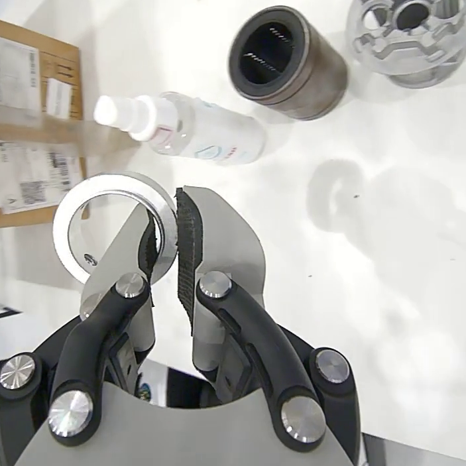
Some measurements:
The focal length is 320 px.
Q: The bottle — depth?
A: 19 cm
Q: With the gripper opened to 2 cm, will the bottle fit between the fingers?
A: No
